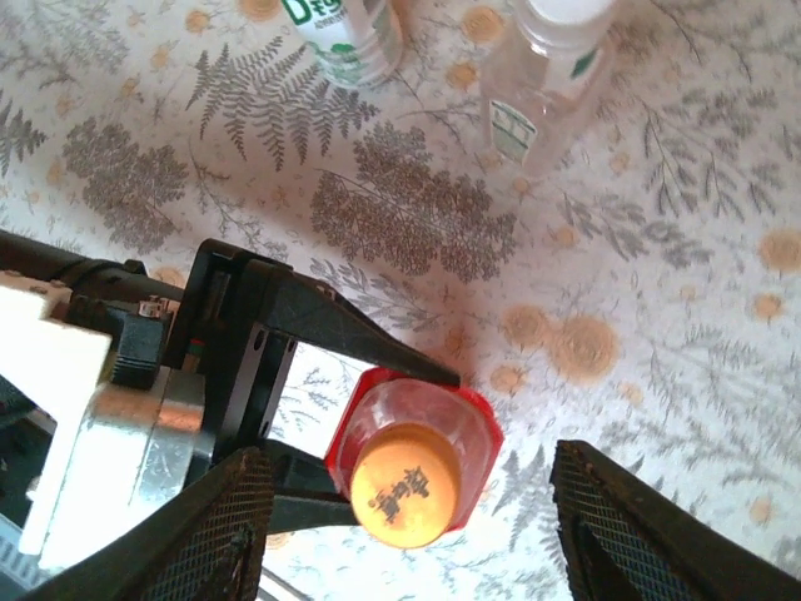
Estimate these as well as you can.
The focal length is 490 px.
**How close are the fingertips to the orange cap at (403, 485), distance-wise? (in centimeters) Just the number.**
3.5

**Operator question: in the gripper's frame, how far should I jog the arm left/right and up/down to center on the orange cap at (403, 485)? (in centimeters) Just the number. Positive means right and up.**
(-0.2, -2.8)

